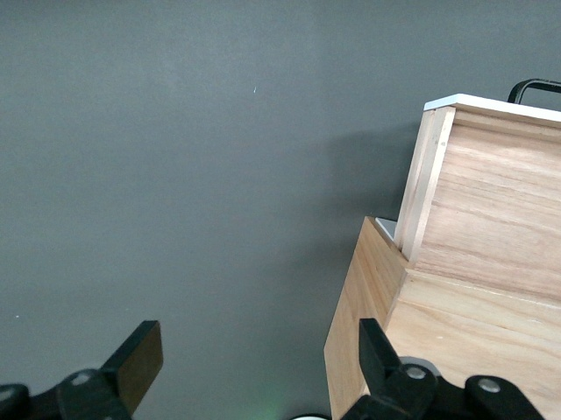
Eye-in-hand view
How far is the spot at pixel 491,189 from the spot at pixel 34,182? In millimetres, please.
660 millimetres
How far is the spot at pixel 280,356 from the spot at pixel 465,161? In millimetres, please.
445 millimetres
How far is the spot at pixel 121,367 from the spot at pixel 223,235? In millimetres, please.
441 millimetres
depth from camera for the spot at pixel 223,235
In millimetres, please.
553 millimetres
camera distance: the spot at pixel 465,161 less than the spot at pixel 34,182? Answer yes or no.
yes
